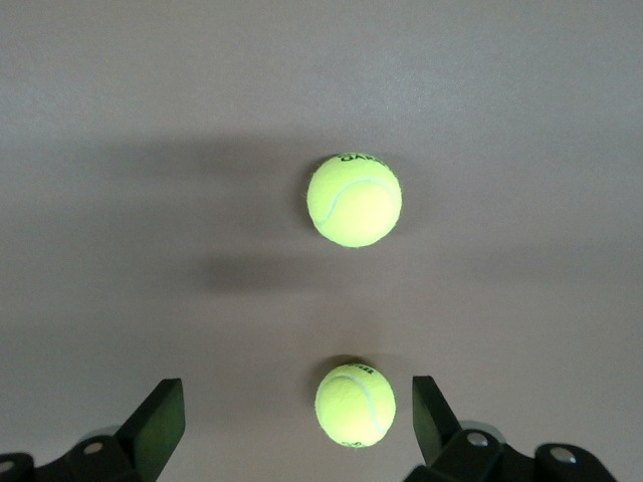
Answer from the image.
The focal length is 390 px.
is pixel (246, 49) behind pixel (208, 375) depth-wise no
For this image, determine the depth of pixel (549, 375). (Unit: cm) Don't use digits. thirty-six centimetres
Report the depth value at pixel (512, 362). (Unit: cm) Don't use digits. thirty-six centimetres
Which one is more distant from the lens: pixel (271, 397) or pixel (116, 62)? pixel (271, 397)
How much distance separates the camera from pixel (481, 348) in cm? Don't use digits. thirty-five centimetres
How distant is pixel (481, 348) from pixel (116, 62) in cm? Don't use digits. thirty-eight centimetres
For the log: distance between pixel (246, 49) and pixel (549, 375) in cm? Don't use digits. thirty-nine centimetres
